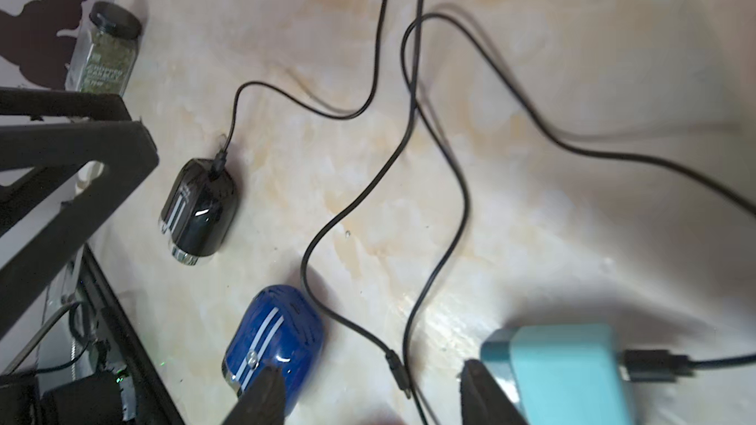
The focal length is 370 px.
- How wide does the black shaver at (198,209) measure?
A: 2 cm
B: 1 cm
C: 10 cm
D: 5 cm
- D: 5 cm
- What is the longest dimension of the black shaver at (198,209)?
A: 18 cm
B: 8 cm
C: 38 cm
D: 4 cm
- B: 8 cm
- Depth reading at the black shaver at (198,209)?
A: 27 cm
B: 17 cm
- A: 27 cm
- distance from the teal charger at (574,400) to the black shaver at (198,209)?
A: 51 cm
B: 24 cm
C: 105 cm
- B: 24 cm
